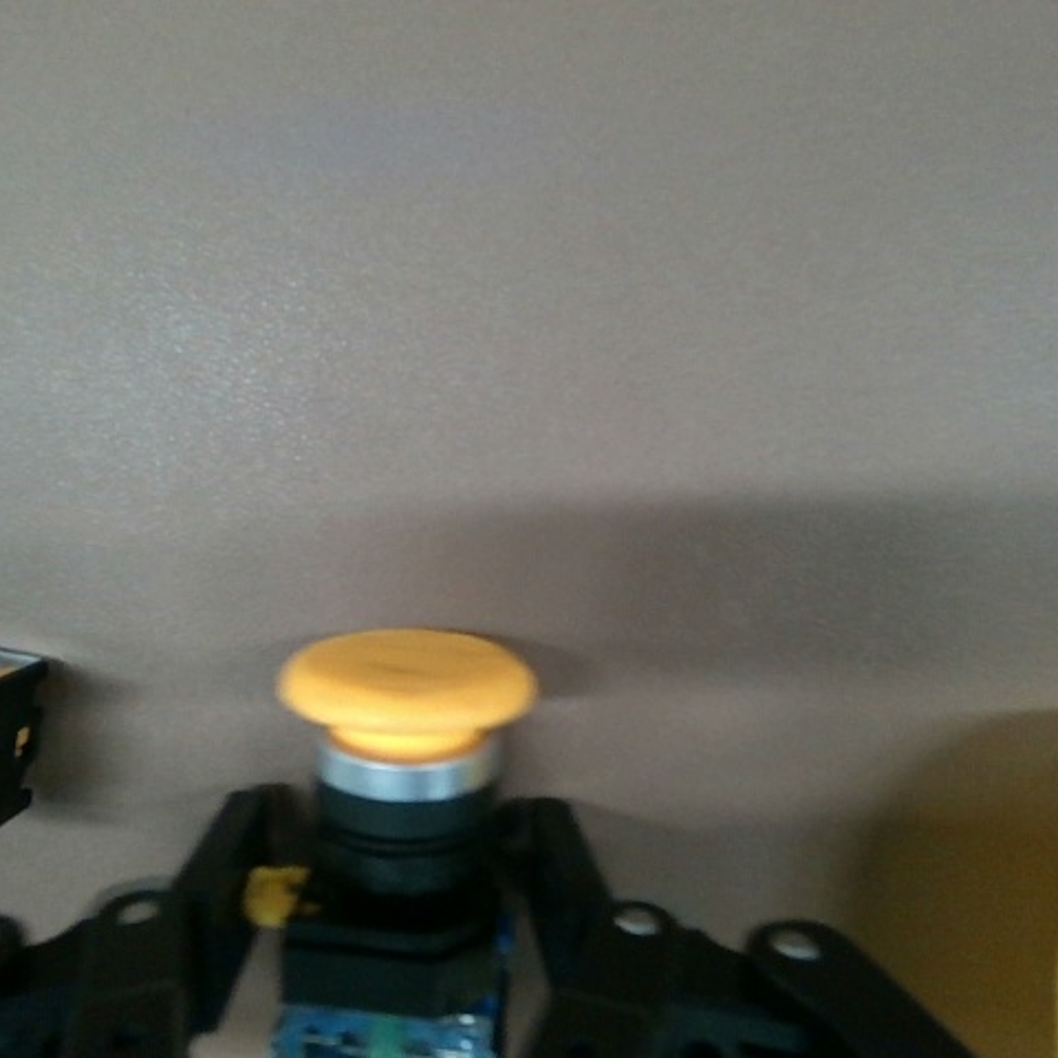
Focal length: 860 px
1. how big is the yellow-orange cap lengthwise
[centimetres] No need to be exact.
Roughly 4 cm at its longest.
